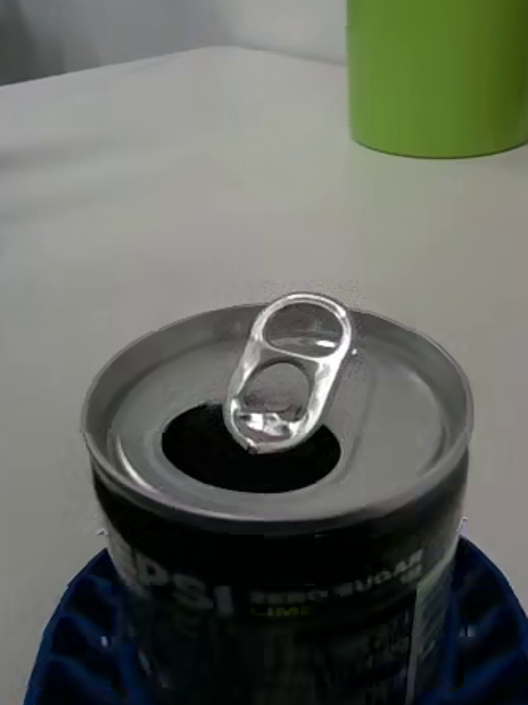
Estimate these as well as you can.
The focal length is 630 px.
Which is at less depth: point 112,333 or point 285,217?
Answer: point 112,333
Could you estimate how far point 10,498 is from the camera? Round it.
Answer: 22 cm.
Work out how far point 468,365 is from the camera's viewpoint. Round it.
Answer: That's 25 cm.
Which sits further from the lens, point 420,5 or point 43,7?
Answer: Point 43,7.
Camera distance of point 430,177? Round it.
Answer: About 43 cm from the camera.
I'd like to know the distance between point 10,498 and point 285,217. Round it.
Answer: Estimated: 24 cm.
How far off is point 420,5 from point 430,177? Round it.
Answer: I'd say 11 cm.
